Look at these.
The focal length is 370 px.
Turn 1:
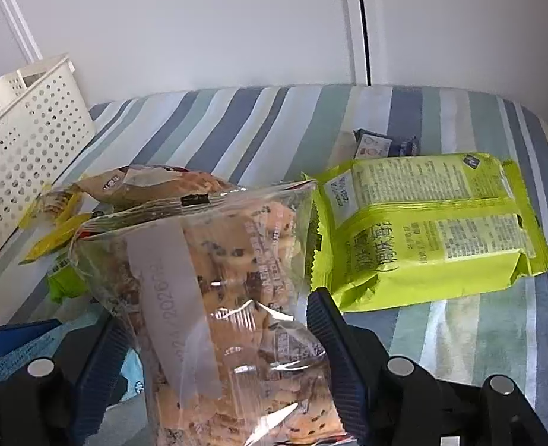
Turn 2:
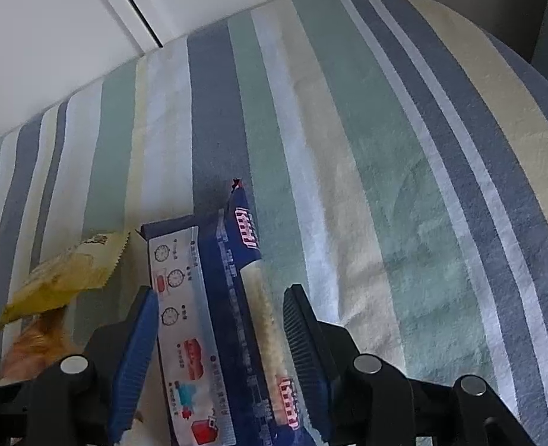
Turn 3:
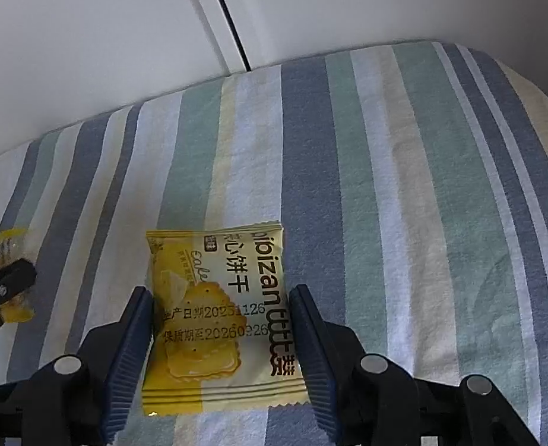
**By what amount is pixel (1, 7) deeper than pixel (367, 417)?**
Approximately 10.1 centimetres.

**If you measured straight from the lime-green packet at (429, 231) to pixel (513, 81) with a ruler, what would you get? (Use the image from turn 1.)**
It comes to 26.0 centimetres.

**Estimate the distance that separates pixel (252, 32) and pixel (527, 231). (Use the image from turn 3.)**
Estimated: 20.4 centimetres.

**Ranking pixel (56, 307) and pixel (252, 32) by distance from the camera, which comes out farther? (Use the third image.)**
Pixel (252, 32) is further away.

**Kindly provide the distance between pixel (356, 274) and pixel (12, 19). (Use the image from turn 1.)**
About 54.3 centimetres, straight-line.

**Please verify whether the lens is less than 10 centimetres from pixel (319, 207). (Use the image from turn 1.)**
no

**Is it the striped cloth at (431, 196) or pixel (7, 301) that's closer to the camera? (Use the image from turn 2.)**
I'd say the striped cloth at (431, 196).

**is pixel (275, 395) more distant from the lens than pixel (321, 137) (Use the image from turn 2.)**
no

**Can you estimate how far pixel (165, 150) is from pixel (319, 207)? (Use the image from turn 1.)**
Somewhere around 19.5 centimetres.

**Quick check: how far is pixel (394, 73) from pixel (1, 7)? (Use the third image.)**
Just about 27.7 centimetres.

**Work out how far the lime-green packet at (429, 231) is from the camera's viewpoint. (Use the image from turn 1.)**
The camera is 16.8 centimetres from the lime-green packet at (429, 231).

